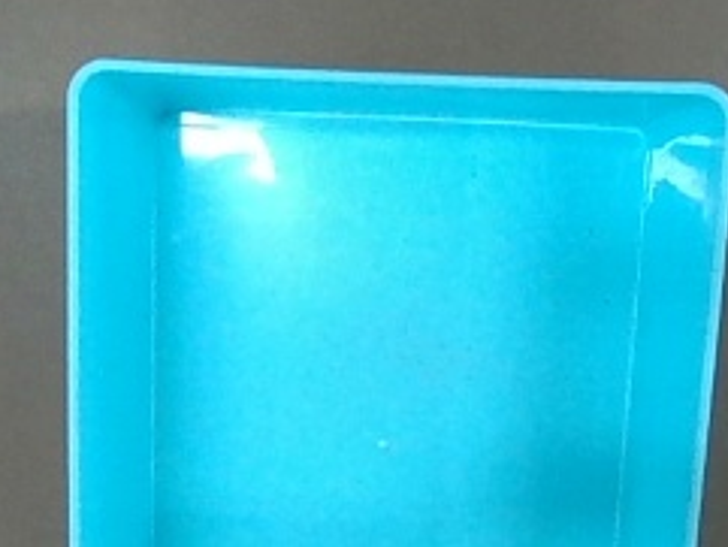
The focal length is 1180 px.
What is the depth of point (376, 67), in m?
0.513
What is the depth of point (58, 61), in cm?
51.4
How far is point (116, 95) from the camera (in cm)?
45.4
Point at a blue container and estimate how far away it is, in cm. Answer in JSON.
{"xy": [394, 318], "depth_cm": 53.3}
